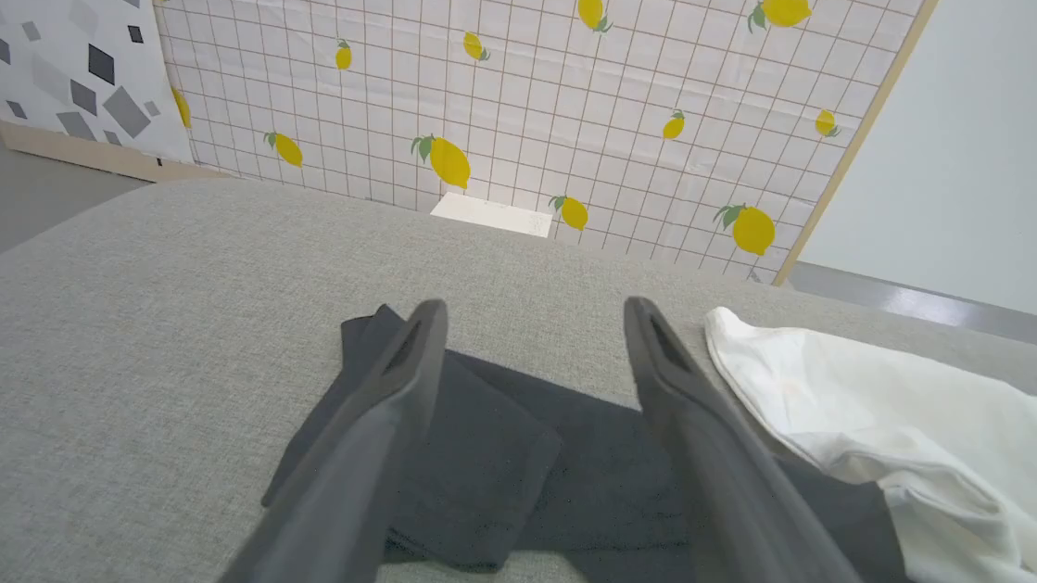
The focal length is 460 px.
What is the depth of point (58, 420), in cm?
19.4
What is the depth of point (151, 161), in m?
1.033
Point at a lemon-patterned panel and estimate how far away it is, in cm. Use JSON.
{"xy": [528, 75], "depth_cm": 78.9}
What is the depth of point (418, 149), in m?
0.903
